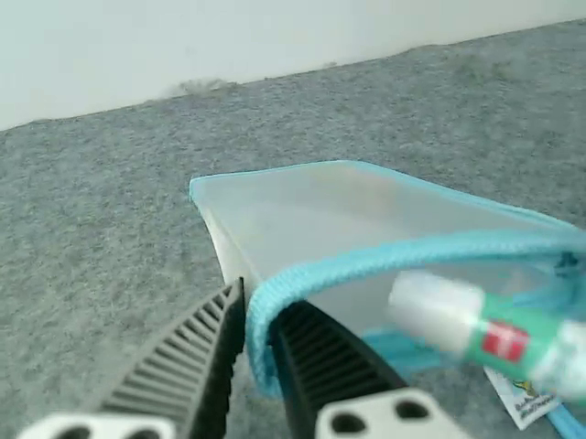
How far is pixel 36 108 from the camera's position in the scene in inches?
14.37

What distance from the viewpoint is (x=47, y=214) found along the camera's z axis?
0.924ft

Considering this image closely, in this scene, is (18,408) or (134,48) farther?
(134,48)

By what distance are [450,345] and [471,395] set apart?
0.302ft

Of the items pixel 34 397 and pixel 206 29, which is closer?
pixel 34 397

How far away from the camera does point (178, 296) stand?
229mm

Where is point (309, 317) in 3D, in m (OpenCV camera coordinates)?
(0.005, 0.027, 0.113)

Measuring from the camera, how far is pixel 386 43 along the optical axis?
43.9 centimetres

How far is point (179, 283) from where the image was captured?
236 millimetres

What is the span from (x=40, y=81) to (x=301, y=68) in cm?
23.8

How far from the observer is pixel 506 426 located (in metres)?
0.174

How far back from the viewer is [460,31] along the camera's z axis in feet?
1.502

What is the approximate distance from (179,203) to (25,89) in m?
0.195

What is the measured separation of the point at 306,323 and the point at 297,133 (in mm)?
246

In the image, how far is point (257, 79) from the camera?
412 mm

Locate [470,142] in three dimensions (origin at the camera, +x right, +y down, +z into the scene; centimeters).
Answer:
(13.5, -5.8, 31.2)

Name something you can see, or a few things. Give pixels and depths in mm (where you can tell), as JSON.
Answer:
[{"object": "pouch", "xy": [365, 219]}, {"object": "glue stick", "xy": [476, 329], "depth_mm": 107}]

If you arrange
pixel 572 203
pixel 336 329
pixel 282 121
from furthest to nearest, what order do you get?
1. pixel 282 121
2. pixel 572 203
3. pixel 336 329
